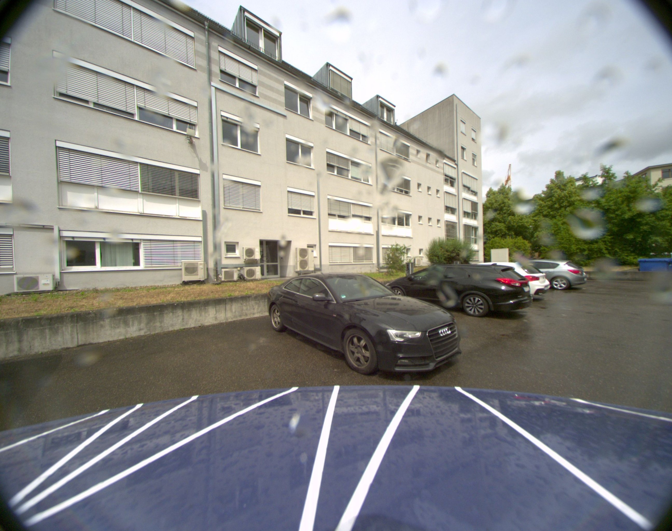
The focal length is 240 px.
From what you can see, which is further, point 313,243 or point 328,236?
point 328,236

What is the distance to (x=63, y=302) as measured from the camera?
22.7 feet

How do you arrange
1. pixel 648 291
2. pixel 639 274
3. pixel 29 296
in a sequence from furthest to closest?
pixel 639 274
pixel 648 291
pixel 29 296

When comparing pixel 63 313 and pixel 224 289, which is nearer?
pixel 63 313

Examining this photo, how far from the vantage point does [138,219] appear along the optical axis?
937 cm

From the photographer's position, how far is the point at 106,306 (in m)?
6.26

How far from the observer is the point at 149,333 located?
17.5 feet

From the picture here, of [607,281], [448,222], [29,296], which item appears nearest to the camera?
[29,296]

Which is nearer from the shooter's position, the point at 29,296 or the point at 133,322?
the point at 133,322

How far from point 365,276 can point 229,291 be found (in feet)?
25.9

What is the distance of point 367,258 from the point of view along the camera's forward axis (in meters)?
17.5

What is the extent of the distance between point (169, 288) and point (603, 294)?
62.6ft

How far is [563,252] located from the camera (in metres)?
21.2

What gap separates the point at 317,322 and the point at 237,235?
368 inches

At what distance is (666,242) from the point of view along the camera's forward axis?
17.6m

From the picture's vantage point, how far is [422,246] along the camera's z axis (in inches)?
871

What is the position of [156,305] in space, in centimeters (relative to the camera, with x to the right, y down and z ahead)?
(-465, 97, 608)

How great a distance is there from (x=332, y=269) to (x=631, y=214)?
2322 centimetres

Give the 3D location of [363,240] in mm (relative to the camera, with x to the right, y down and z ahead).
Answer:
(1927, -1996, 17224)

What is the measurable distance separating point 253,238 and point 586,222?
2896cm

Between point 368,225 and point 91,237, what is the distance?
14661mm

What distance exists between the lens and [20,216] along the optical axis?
7.54 meters

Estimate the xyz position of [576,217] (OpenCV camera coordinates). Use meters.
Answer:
(22.44, -4.77, 22.14)
